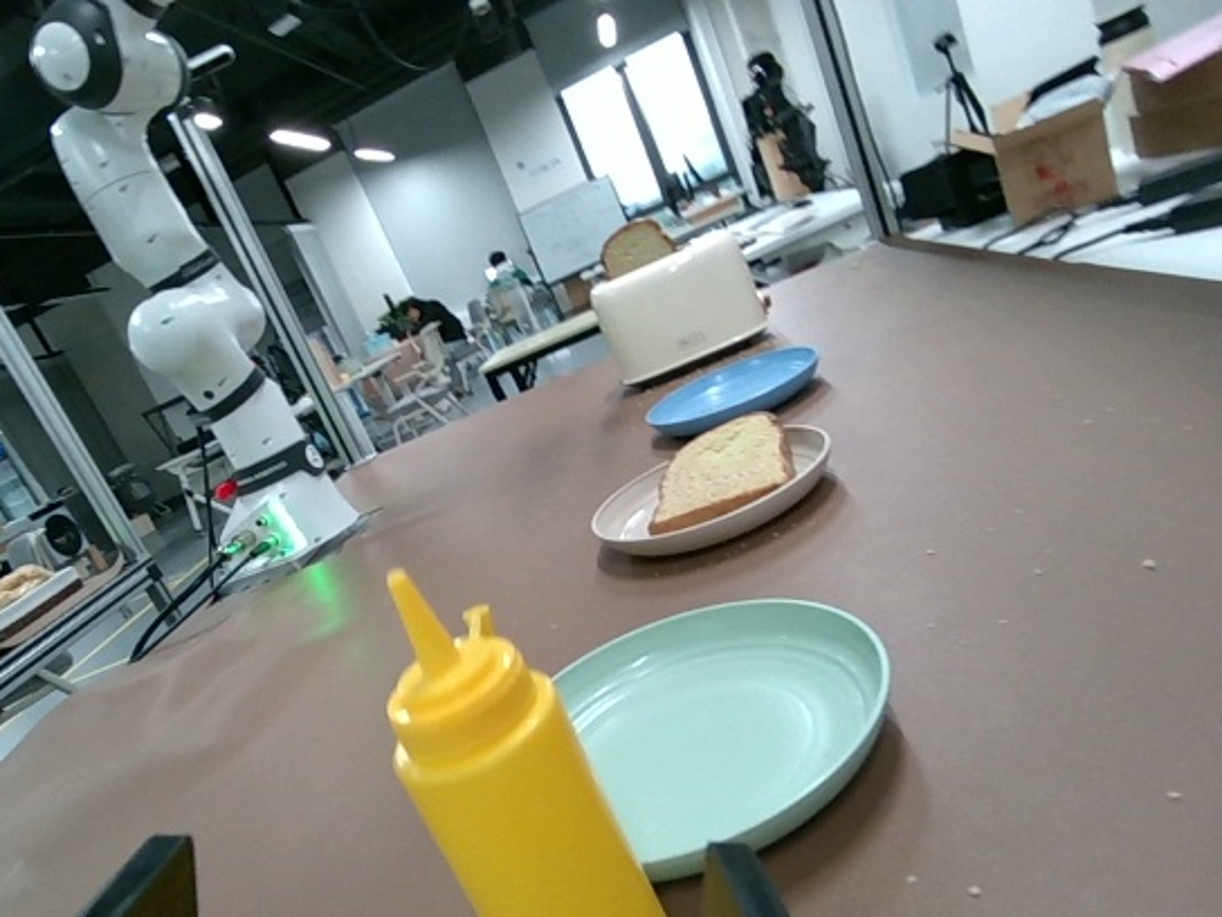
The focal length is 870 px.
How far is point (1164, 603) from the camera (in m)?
0.37
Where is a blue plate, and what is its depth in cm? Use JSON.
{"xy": [681, 416], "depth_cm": 97.8}
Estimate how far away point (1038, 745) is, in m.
0.33
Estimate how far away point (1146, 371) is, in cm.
59.0
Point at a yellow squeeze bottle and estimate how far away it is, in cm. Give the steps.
Position in the image: (493, 765)
Opposite edges: (452, 867), (601, 792)
Size in pixels = √((601 − 452)² + (867 − 792)²) = 167 px
Actual size ≈ 4.4 cm
Distance from the camera = focal length × actual size / size in pixels = 870 × 4.4 / 167 = 22.9 cm
